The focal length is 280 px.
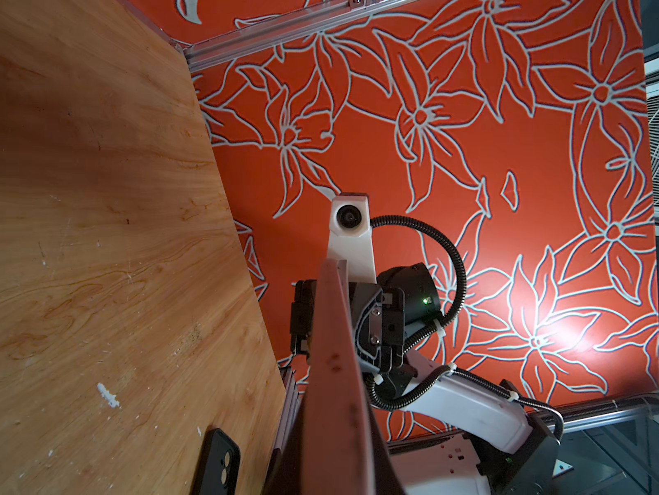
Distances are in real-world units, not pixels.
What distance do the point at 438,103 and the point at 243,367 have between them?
64.1 centimetres

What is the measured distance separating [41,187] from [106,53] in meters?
0.203

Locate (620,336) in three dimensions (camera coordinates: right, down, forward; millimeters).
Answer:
(734, 209, 708)

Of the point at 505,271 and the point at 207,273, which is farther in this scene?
the point at 505,271

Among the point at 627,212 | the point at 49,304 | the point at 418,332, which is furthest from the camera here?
the point at 627,212

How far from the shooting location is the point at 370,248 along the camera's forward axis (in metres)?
0.256

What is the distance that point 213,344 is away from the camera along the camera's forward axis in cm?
41.5

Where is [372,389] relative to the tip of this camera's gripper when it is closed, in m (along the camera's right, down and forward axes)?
(0.046, 0.089, 0.196)

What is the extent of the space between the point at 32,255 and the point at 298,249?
504 millimetres

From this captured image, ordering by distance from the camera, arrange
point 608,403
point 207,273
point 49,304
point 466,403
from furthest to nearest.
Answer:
point 608,403 > point 207,273 > point 466,403 > point 49,304

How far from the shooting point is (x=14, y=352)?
186mm

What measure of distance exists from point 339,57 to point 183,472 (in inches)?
27.73

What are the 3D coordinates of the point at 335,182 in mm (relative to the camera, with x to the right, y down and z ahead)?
(16, -144, 652)

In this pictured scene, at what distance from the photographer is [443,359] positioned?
73.5cm

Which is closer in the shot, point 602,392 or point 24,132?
point 24,132

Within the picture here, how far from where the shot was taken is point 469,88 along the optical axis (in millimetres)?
602

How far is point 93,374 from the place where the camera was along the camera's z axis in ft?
0.765

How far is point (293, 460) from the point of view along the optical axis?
6.3cm

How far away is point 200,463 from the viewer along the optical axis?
1.093 ft

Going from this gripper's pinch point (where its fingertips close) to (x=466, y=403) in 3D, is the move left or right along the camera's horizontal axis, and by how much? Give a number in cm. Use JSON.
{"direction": "right", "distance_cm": 16.7}

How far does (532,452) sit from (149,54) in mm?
724

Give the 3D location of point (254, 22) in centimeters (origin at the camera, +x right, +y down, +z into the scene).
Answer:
(-15.4, -43.2, 55.5)

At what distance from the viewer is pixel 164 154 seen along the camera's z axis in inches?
15.66

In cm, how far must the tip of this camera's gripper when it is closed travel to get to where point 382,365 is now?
15.1

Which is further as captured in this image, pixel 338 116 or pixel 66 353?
pixel 338 116

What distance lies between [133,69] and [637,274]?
109.3 cm

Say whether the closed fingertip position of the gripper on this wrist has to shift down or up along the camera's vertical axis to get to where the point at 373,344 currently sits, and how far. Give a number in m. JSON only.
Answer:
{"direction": "down", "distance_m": 0.025}
